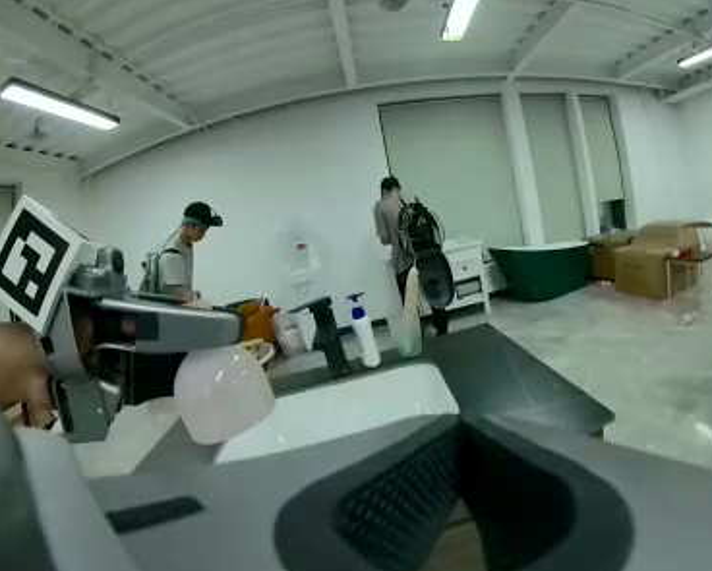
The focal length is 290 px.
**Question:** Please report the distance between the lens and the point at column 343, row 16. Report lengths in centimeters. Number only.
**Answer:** 166.9

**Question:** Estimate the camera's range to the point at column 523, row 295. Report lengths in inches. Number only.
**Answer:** 105.6

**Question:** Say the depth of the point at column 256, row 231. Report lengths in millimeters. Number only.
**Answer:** 3261

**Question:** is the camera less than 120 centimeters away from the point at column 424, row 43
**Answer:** Nope.

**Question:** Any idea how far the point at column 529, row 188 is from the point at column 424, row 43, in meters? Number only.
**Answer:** 1.949

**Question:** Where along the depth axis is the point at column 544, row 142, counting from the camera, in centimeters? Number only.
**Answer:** 278.5

